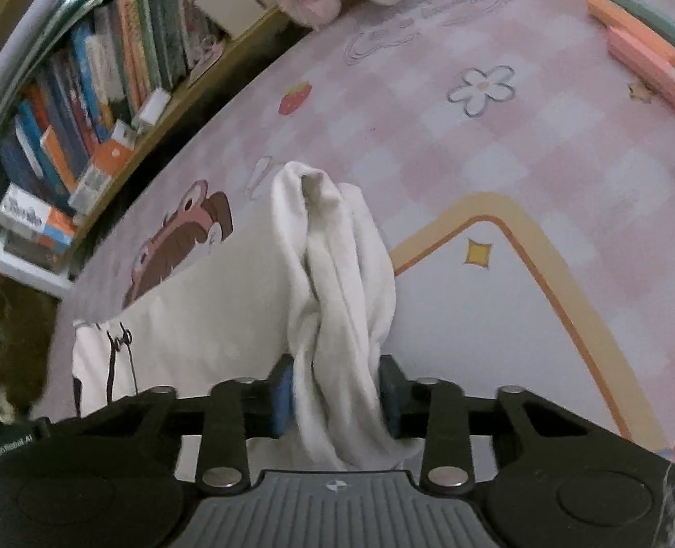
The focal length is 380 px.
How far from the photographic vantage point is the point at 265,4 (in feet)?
1.16

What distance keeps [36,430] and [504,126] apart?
1.034 ft

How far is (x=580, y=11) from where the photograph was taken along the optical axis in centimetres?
16.6

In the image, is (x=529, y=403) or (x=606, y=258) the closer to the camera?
(x=529, y=403)

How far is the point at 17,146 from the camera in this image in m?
0.42

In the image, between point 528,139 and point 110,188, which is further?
point 110,188

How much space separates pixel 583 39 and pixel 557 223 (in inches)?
5.05

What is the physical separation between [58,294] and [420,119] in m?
0.69

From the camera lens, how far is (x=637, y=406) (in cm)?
9.9

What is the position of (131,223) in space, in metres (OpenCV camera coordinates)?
(-0.272, -0.067, 0.452)

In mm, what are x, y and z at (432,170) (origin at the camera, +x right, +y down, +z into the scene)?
(50, -55, 194)

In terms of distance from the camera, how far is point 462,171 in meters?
0.18

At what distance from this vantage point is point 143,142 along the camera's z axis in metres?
0.44

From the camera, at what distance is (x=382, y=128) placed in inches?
8.98

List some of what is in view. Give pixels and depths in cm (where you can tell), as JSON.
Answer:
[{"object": "garment", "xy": [203, 311]}, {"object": "low bookshelf", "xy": [88, 101], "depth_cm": 41.3}]

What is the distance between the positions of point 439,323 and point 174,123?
1.382 ft

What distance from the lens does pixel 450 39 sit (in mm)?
224

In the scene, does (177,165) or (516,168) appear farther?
(177,165)
